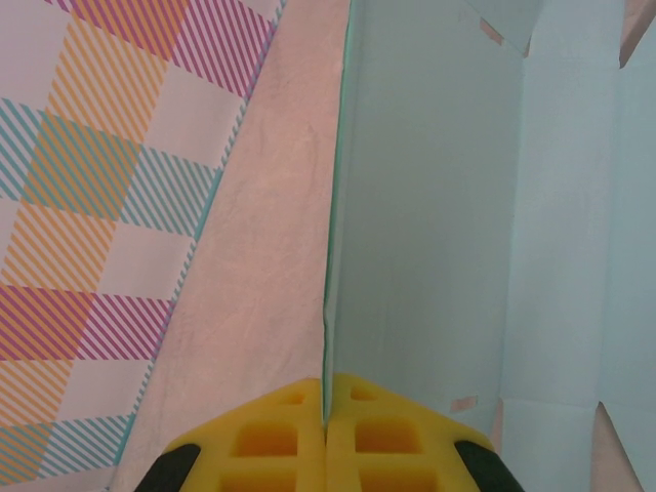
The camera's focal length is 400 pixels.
For point (168, 37) versus the panel at (431, 206), the deeper object is point (168, 37).
Of point (630, 367) and point (334, 470), nearest the camera position is point (334, 470).
Point (50, 157) has a depth from the camera of 373 millimeters.
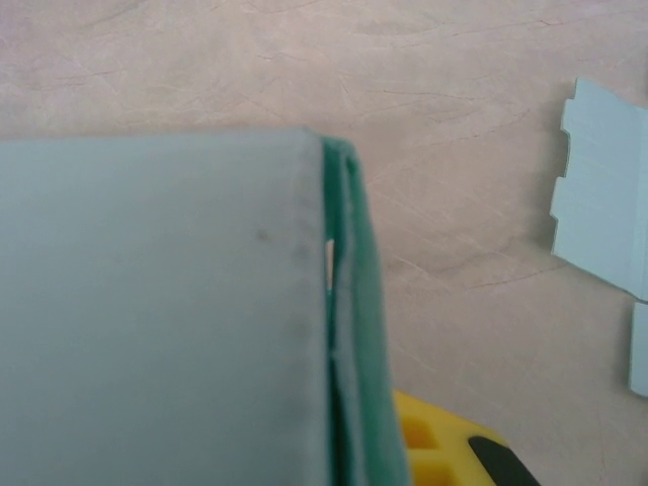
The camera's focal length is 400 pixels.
For the panel at (152, 304) versus point (573, 16), the deeper object is point (573, 16).
Of point (82, 287) and point (411, 441), nearest the camera position is point (411, 441).
Point (297, 49) has a depth from the camera of 238 millimeters.
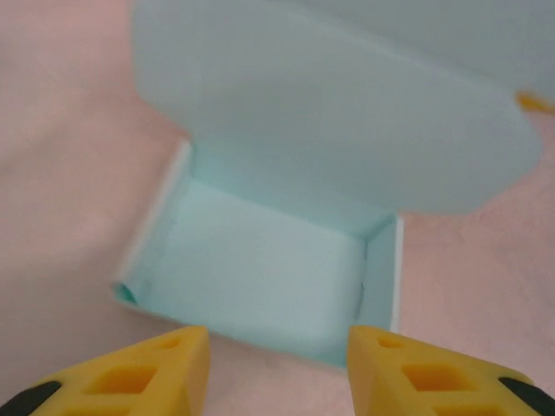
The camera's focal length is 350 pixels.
For point (268, 139) versus point (330, 108), the deeper object is point (268, 139).
Of point (152, 23) and the open tray at (262, 273), nearest the camera position is point (152, 23).
Point (124, 303) has a depth from the camera of 193 millimeters.
